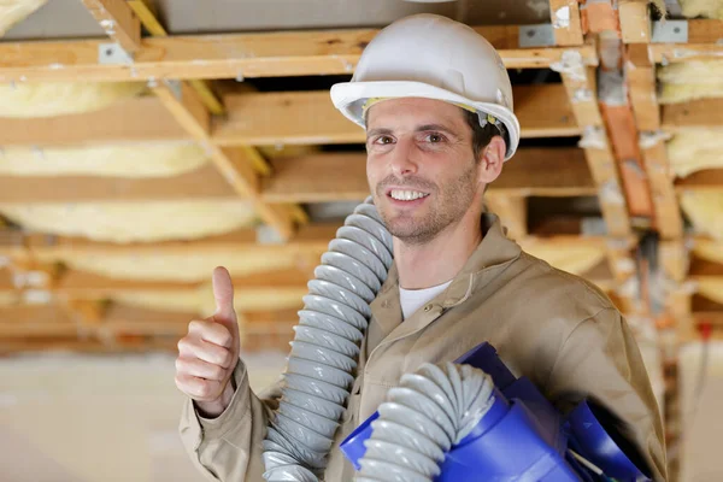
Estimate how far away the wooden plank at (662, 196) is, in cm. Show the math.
Edge pixels: (654, 144), (673, 239)
True size ≈ 33.2 cm
Apparent size = √((673 − 654)² + (239 − 144)²) = 97 px
Focal length ≈ 1040 px
Depth = focal length × true size ÷ apparent size = 1040 × 33.2 ÷ 97 = 356.0 cm
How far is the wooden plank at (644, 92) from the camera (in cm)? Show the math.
Edge pixels: (636, 43), (647, 130)
True size ≈ 23.4 cm
Apparent size = √((647 − 636)² + (130 − 43)²) = 88 px
Depth = focal length × true size ÷ apparent size = 1040 × 23.4 ÷ 88 = 276.5 cm
